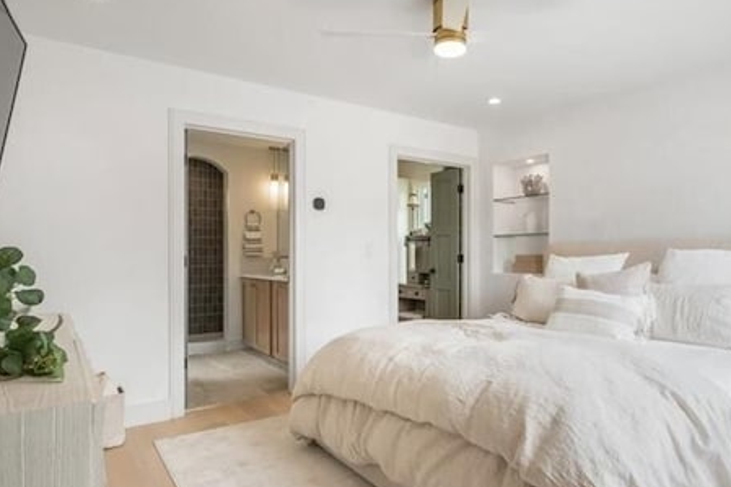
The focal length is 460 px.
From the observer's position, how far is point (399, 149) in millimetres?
4502

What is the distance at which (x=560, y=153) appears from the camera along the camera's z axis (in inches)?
164

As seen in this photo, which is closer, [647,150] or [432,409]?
[432,409]

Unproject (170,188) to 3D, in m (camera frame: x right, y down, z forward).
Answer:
(-1.35, -0.37, 3.48)

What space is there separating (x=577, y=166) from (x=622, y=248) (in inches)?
35.6

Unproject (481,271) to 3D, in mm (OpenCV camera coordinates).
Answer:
(1278, 309, 4965)

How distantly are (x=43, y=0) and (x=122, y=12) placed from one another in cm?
37

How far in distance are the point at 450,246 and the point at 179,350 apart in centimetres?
293

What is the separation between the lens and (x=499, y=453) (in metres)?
1.39

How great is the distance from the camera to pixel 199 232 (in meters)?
5.98

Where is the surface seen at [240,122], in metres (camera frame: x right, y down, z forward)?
(-0.93, -0.90, 3.74)

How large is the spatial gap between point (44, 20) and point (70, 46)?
0.31m

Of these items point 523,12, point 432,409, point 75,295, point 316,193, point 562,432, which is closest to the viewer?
point 562,432

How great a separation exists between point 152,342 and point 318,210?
5.31ft

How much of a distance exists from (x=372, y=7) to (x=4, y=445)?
8.22ft

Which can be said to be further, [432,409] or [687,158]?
[687,158]

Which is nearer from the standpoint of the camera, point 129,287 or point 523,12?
point 523,12

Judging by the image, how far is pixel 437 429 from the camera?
167 centimetres

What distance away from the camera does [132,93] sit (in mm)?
3421

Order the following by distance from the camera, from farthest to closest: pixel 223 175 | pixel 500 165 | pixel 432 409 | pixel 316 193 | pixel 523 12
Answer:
pixel 223 175, pixel 500 165, pixel 316 193, pixel 523 12, pixel 432 409

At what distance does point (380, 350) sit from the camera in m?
2.20

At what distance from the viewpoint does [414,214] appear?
6552 mm

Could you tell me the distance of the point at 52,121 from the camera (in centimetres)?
319
